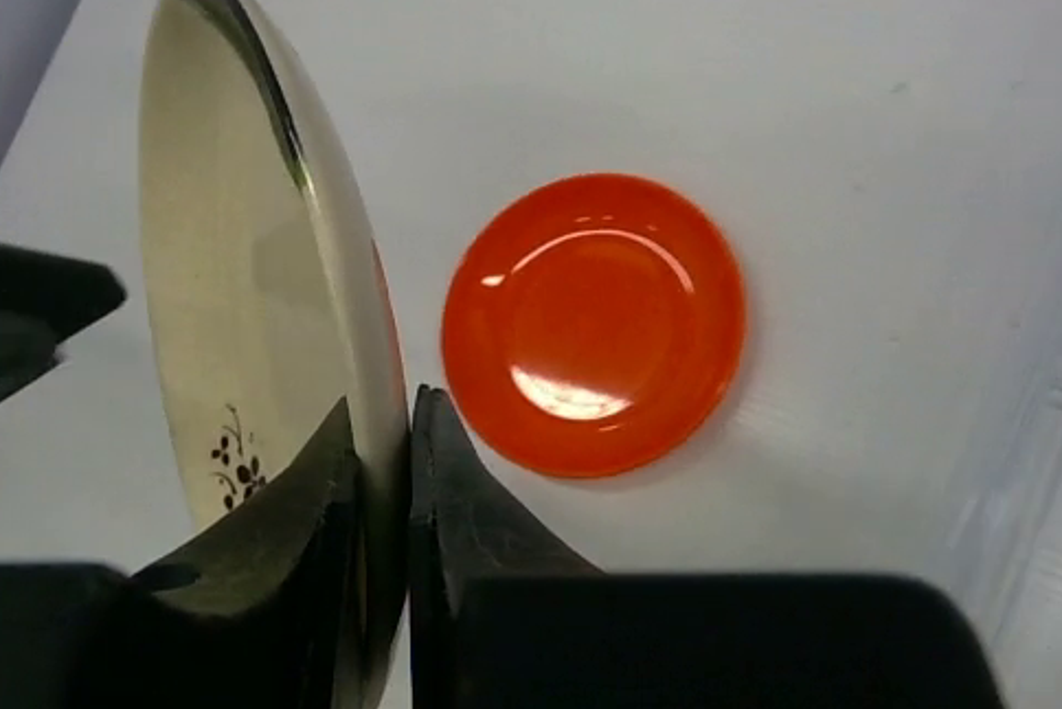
the orange-red plate seen at (595, 297), width
[cm] -> approximately 14.8 centimetres
Give me the range from the camera to the orange-red plate seen at (595, 297). [cm] -> approximately 42.4 centimetres
